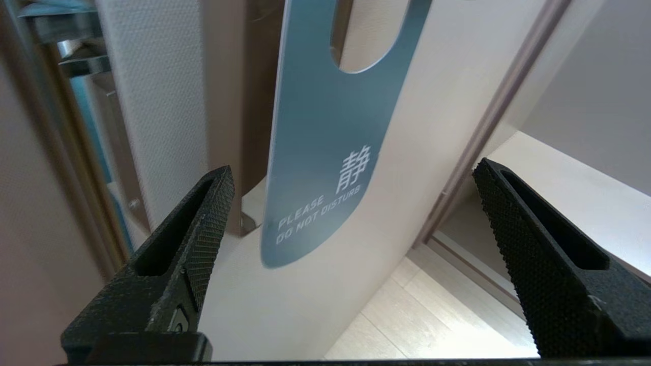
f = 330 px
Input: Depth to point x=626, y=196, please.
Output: about 35.8 inches
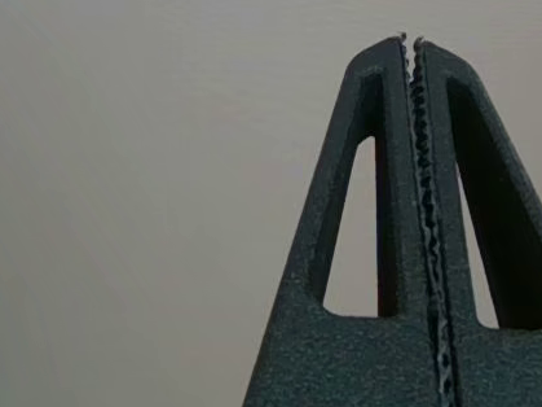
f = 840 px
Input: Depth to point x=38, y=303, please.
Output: about 27.4 inches
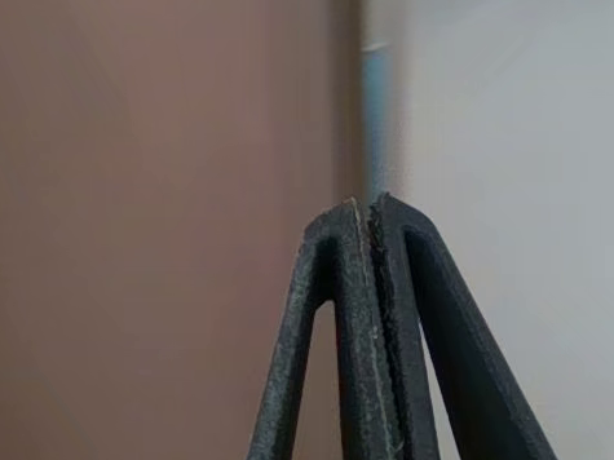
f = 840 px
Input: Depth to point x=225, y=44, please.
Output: about 21.0 inches
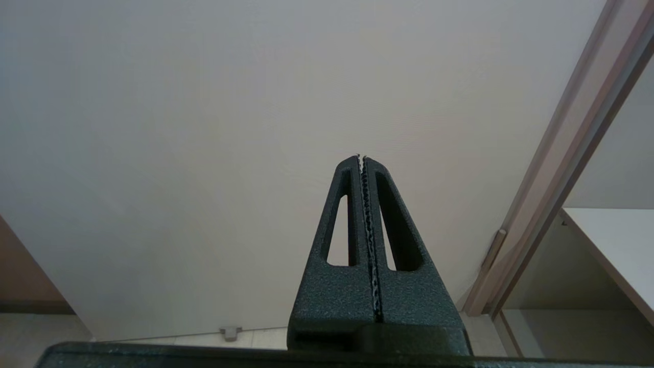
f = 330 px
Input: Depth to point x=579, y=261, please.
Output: about 29.0 inches
